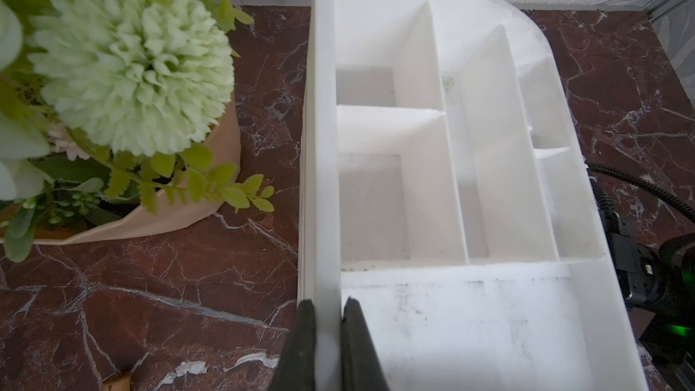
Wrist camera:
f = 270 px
### Fingertips to the white organiser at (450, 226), what's the distance? In cm, please.
~6.8 centimeters

